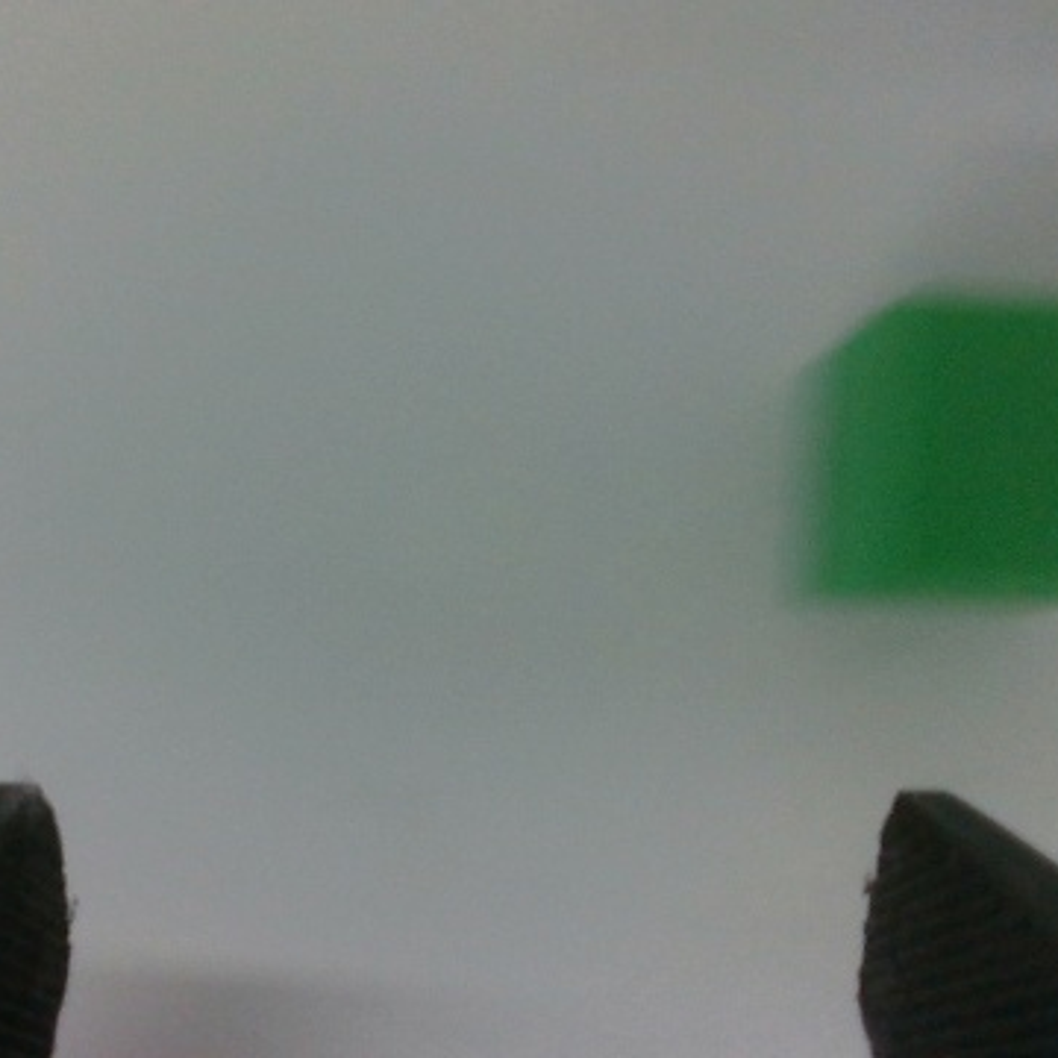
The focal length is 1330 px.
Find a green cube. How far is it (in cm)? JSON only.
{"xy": [994, 415], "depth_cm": 22.4}
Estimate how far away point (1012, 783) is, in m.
0.282
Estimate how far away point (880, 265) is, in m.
0.296
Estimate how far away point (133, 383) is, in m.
0.281
